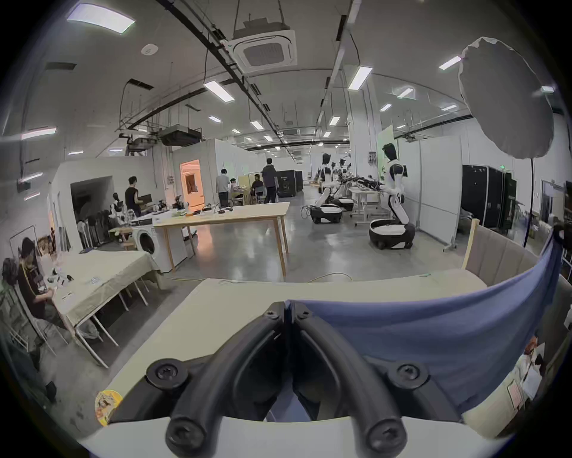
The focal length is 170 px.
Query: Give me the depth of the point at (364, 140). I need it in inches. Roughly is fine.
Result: about 187 inches
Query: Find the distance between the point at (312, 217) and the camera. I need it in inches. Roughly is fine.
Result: about 148 inches
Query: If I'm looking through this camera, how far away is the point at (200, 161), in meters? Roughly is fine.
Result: about 6.04 meters
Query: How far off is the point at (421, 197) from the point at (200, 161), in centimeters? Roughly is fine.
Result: about 734 centimeters
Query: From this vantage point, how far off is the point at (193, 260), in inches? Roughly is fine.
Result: about 98 inches
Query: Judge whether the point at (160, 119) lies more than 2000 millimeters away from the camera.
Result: yep
